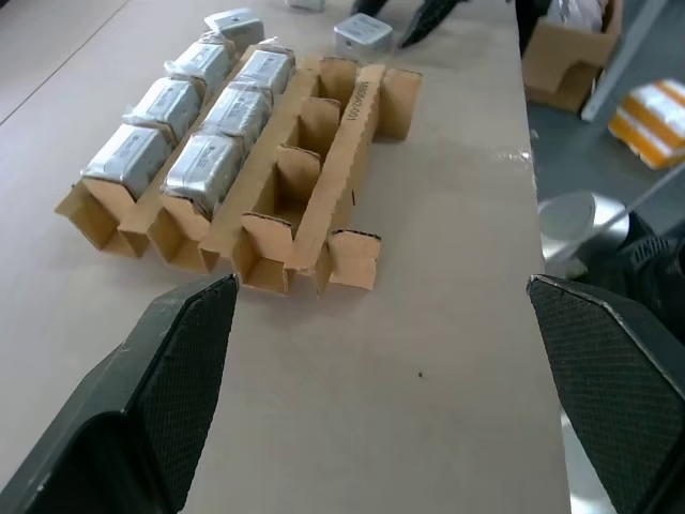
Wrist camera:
depth of the surface at x=376, y=155
Roughly is fine. 296 millimetres
For this image, determine the depth of the surface at x=275, y=310. Roughly is fine. 224 millimetres
The surface at x=338, y=88 and the surface at x=378, y=363: which of them is farther from the lens? the surface at x=338, y=88
Tell me the distance between the camera and the surface at x=387, y=378. Roughly is fine. 202 millimetres
i need the depth for the surface at x=414, y=247
Roughly is fine. 251 millimetres
